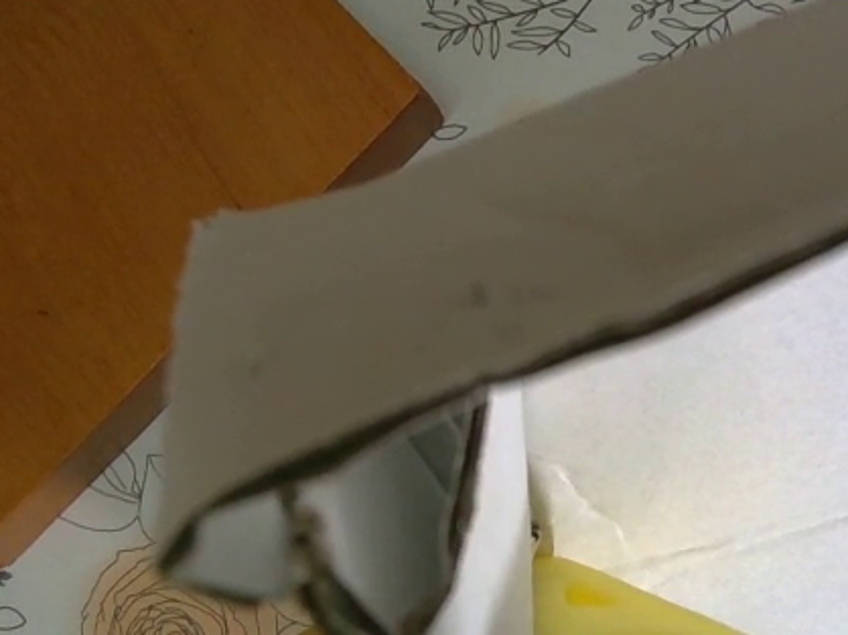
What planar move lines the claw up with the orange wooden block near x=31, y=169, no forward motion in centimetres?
8 centimeters to the left, then 4 centimeters up
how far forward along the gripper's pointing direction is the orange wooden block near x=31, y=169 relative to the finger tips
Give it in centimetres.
6 centimeters
